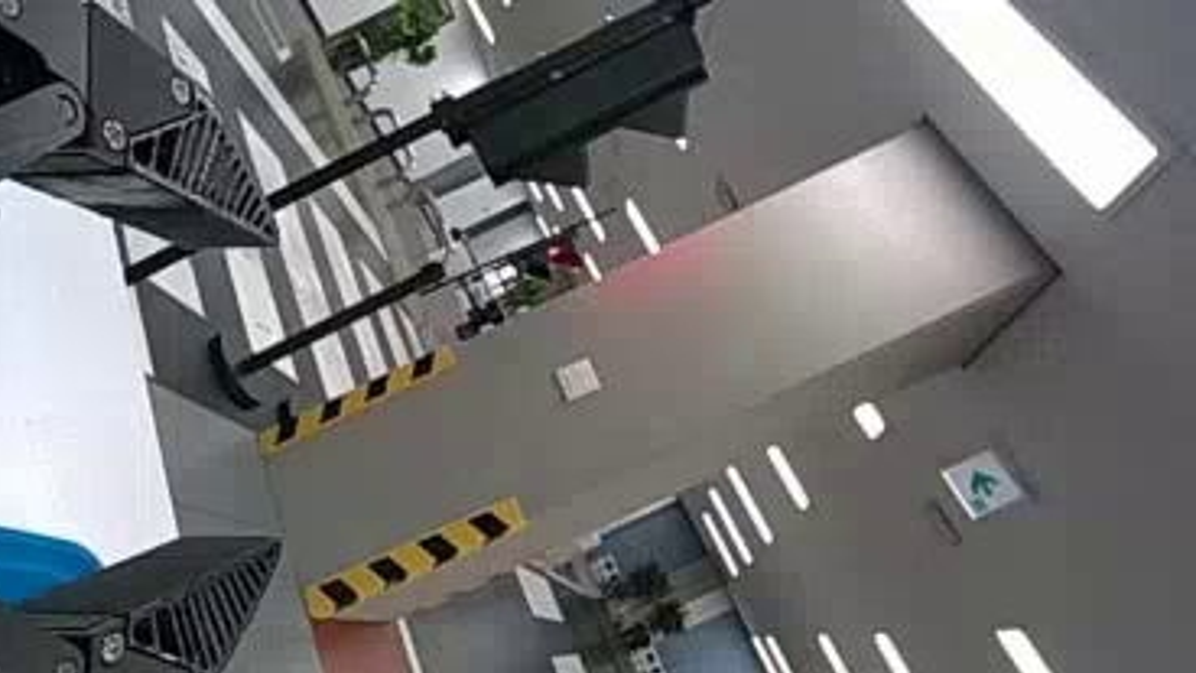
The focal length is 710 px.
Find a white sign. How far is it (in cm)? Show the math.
Location: (983, 486)
Endpoints: (965, 459), (998, 507)
Size in pixels = √((998 - 965)² + (507 - 459)²) = 58 px
Actual size ≈ 22.6 cm
Depth = focal length · actual size / size in pixels = 710 · 22.6 / 58 = 276.7 cm
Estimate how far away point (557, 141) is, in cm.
205.6
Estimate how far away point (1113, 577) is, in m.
2.683
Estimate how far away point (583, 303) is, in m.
2.557
